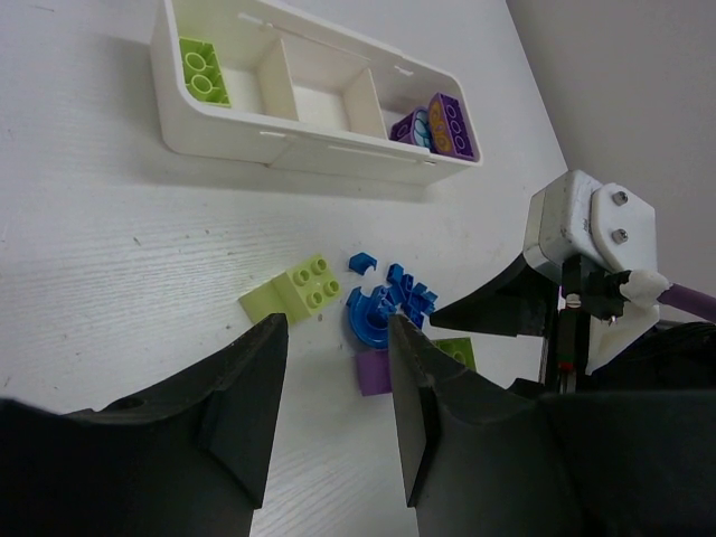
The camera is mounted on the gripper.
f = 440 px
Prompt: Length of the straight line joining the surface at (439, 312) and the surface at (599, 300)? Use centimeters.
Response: 15.1

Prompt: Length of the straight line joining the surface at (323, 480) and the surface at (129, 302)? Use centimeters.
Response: 16.4

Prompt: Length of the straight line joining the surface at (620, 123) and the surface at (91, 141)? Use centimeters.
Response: 73.2

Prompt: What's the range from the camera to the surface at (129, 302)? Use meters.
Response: 0.240

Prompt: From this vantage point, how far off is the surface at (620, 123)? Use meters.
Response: 0.684

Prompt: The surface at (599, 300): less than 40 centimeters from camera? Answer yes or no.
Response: yes

